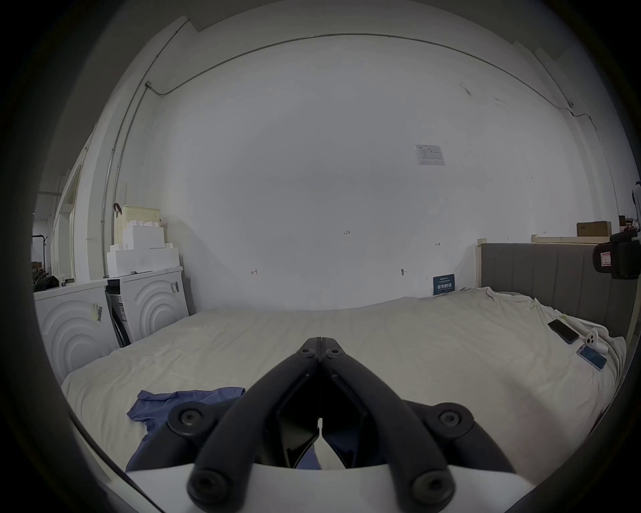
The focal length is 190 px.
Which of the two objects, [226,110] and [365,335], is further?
[226,110]

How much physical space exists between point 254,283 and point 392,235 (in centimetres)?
98.0

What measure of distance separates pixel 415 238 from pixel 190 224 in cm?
170.2

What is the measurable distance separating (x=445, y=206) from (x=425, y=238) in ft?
0.937

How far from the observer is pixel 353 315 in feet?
3.224

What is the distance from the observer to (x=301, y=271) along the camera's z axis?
1.221 m

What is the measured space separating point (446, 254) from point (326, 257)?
832mm

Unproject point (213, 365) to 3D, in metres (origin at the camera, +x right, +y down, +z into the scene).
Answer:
(-0.383, 0.386, 0.531)

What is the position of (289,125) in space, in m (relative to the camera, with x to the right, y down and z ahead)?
(-0.230, -0.976, 1.168)

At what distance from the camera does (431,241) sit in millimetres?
1125

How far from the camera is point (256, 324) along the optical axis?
95.0 cm

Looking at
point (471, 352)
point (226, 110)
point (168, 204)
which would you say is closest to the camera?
point (471, 352)

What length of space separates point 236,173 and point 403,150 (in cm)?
121.1

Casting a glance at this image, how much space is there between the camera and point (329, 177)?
3.834ft

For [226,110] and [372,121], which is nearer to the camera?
[372,121]

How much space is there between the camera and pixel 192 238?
1303 millimetres

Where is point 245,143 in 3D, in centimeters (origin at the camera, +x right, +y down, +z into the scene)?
(-57.6, -87.4, 120.9)

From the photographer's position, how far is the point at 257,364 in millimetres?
560

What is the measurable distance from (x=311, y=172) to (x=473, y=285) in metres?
1.422

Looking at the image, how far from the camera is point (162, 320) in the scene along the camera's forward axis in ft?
3.009

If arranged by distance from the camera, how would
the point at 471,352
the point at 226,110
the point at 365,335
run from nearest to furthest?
1. the point at 471,352
2. the point at 365,335
3. the point at 226,110

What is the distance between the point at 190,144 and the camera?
126.0 cm

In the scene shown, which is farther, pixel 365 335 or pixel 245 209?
pixel 245 209
